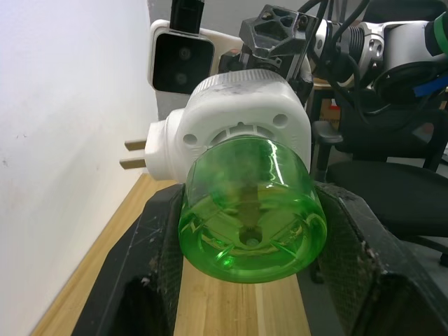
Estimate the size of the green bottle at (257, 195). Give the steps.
Physical span ~ 4.5 cm
Endpoints: (244, 282), (267, 139)
Span in the image = sqrt((267 - 244)**2 + (282 - 139)**2) = 145 px
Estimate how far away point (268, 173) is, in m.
0.077
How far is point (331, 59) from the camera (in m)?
0.282
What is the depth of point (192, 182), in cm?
8.5
